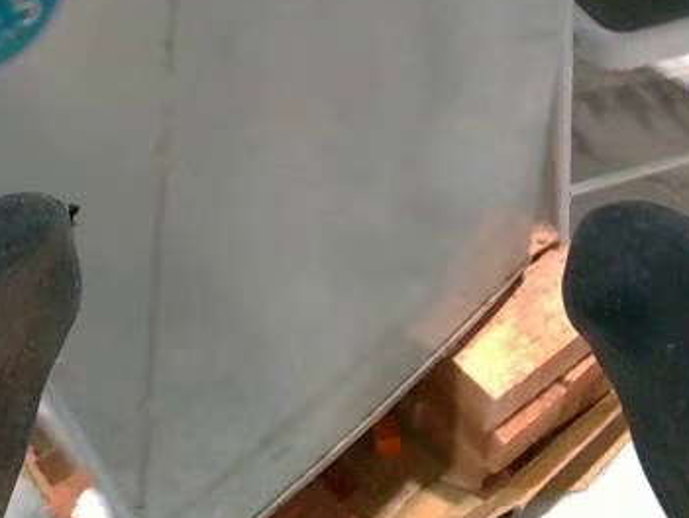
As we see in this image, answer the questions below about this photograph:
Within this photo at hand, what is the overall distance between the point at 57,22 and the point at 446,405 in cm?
61.8

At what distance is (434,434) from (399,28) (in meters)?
0.540

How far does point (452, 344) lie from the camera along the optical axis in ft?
2.458

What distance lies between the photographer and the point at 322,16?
38.4cm

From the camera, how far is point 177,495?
53.2cm

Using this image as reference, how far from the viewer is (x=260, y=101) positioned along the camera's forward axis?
1.254ft

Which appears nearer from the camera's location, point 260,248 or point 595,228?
point 595,228

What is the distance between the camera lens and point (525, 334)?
77.1cm

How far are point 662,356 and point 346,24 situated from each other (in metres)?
0.341

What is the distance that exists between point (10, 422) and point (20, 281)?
0.049 feet

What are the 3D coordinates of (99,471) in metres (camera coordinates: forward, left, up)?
(0.461, 0.141, -0.122)

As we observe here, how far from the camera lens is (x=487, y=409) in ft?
2.451

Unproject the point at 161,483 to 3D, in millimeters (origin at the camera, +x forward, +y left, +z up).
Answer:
(511, 116, -142)

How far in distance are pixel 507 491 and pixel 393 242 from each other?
1.238 feet

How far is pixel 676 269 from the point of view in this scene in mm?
86

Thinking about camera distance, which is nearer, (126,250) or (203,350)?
(126,250)

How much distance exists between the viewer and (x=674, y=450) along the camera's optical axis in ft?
0.281

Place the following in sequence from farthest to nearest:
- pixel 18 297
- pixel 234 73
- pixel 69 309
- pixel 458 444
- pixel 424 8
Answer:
1. pixel 458 444
2. pixel 424 8
3. pixel 234 73
4. pixel 69 309
5. pixel 18 297

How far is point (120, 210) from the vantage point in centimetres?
35.5

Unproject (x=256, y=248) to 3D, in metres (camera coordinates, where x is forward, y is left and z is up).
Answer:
(0.444, 0.049, 0.006)

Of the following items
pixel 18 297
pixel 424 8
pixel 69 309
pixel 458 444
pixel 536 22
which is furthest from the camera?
pixel 458 444

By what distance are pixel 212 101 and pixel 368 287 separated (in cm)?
23.9

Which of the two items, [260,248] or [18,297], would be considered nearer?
[18,297]
